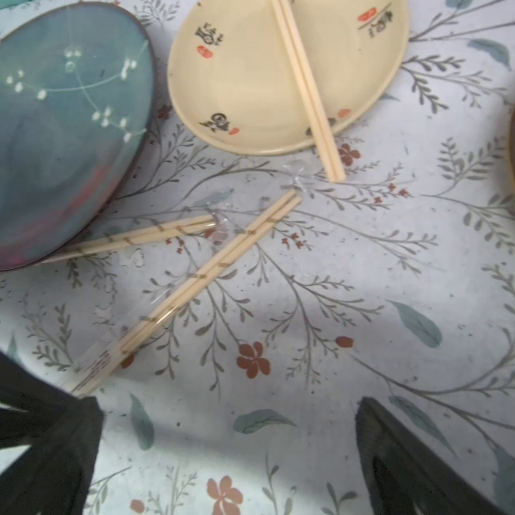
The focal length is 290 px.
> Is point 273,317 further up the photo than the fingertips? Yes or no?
Yes
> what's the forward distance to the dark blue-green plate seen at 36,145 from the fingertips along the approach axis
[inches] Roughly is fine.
About 7 in
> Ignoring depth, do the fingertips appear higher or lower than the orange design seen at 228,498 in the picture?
Higher
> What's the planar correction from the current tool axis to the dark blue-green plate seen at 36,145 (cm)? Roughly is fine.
Left by 16 cm, then up by 6 cm
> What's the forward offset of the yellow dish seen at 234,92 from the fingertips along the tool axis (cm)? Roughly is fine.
About 17 cm
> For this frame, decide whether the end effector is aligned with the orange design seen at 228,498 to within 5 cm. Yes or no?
No
